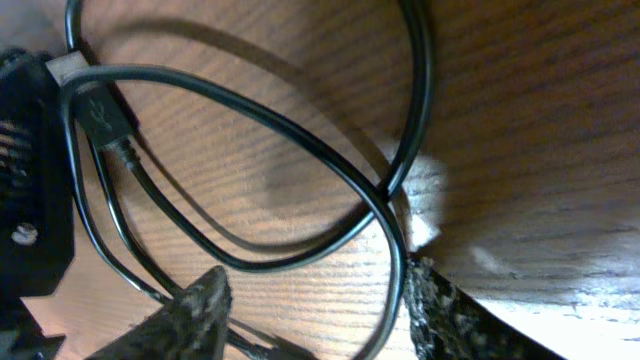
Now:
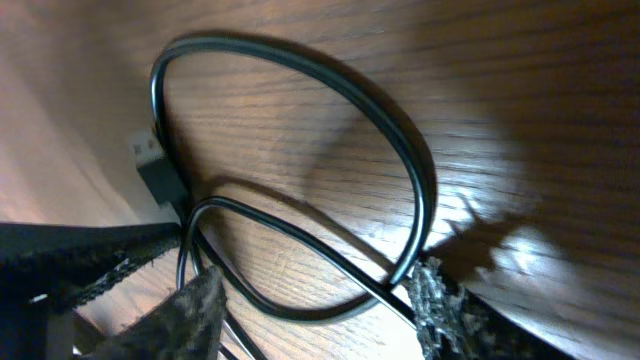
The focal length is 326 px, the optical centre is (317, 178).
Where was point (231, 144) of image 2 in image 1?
[177, 130]
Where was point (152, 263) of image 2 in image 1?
hidden
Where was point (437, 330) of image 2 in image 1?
on the gripper
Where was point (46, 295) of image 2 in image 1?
out of view
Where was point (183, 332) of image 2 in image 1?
on the gripper
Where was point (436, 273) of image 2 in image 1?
on the gripper
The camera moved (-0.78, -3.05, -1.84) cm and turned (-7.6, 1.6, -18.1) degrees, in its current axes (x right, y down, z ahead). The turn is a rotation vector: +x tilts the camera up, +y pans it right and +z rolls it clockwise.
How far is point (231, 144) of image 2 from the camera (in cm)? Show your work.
Same point in image 1: (177, 130)
Lens distortion: small
With the camera's turn undone = (177, 130) rotated by (7.6, -1.6, 18.1) degrees = (191, 39)
Parallax in y = 39 - 144 = -105 px
Pixels from centre = 39 - 178 = -139 px
Depth = (focal length * move down - pixels from centre * move ahead) / parallax = (326 * (-3.05) - (-139) * (-1.84)) / (-105) = (-994.3 - 255.76) / (-105) = -1250.06 / (-105) = 11.9 cm
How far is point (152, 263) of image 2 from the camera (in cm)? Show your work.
Same point in image 1: hidden, so can't triangulate
Estimated depth: about 21.8 cm
